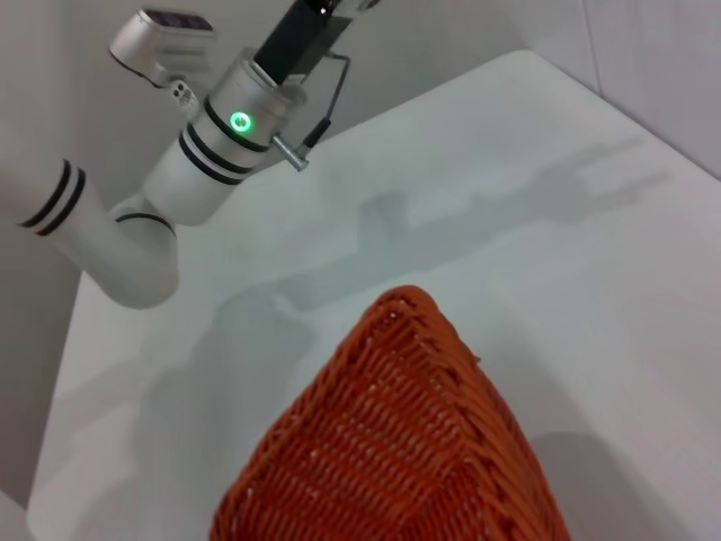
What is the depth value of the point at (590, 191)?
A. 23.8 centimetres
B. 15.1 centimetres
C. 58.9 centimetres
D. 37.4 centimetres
C.
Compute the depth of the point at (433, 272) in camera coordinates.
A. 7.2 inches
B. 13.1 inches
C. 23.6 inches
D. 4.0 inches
C.
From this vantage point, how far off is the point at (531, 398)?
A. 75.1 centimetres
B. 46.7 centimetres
B.
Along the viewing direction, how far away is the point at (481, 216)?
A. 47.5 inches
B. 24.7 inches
B.
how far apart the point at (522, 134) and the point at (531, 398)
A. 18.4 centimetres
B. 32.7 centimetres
B.
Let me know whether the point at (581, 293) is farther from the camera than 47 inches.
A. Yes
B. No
B.
